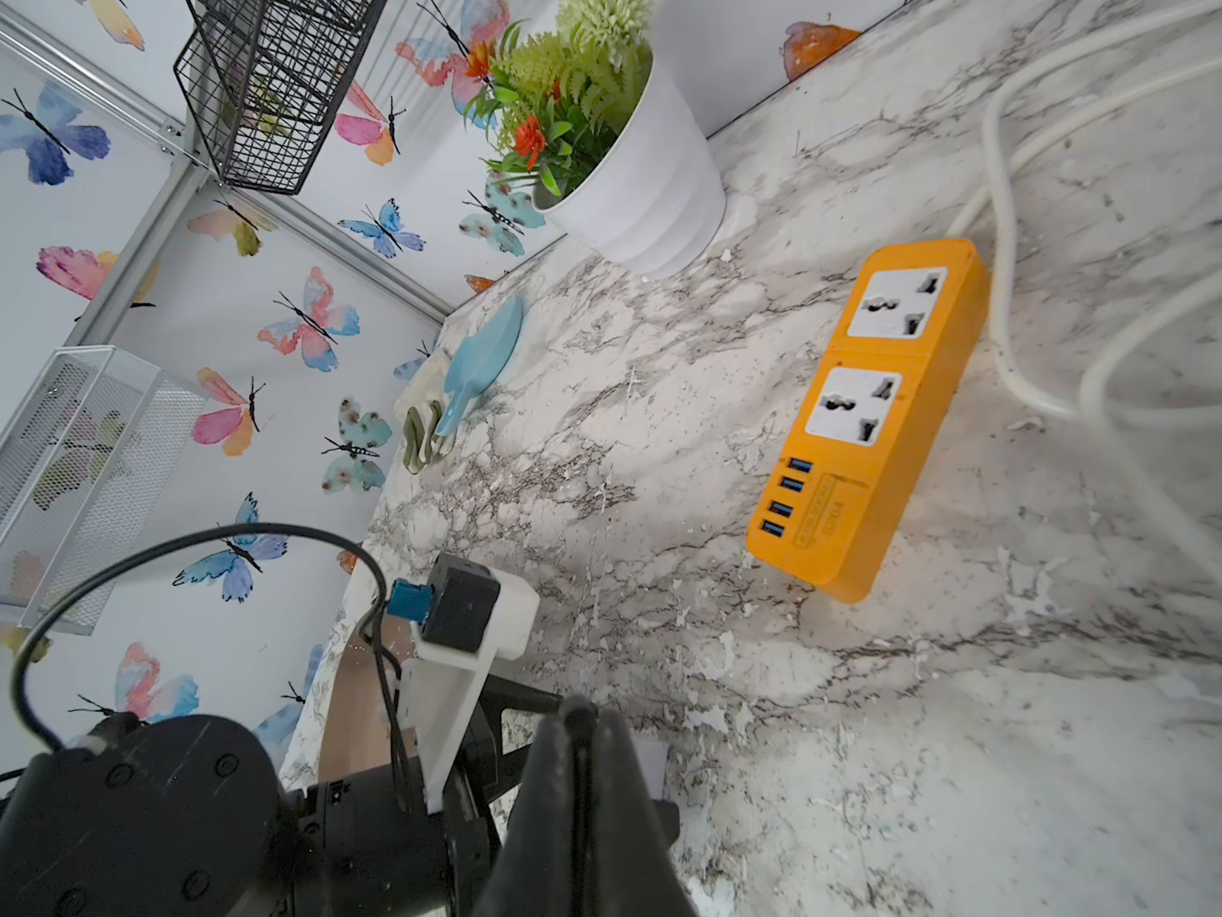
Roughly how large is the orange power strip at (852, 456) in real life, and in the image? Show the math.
Real size: about 15.5 cm
Opposite edges: (800, 577), (948, 240)
Apparent size = sqrt((948 - 800)^2 + (577 - 240)^2) = 368 px
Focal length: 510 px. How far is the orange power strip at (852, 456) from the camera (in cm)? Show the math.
Depth = focal length * real size / apparent size = 510 * 15.5 / 368 = 21.5 cm
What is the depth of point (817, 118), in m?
0.370
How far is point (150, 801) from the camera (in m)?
0.128
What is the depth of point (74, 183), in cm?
63.7
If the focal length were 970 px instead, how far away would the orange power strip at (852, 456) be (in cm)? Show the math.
Depth = focal length * real size / apparent size = 970 * 15.5 / 368 = 40.9 cm
